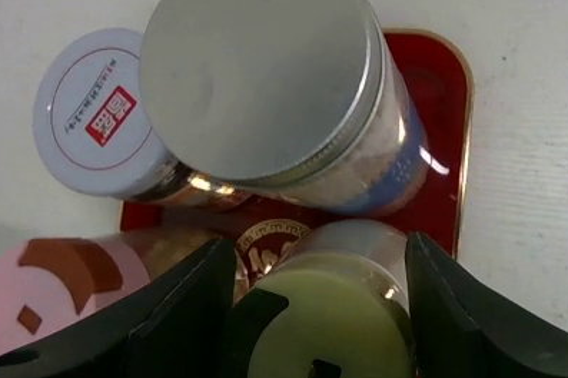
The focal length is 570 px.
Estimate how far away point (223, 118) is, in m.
0.129
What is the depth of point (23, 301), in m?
0.181
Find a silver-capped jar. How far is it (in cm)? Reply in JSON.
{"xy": [271, 83], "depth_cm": 12.7}
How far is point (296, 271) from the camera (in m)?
0.125
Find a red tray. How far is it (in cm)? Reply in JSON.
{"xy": [265, 226], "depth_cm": 28.0}
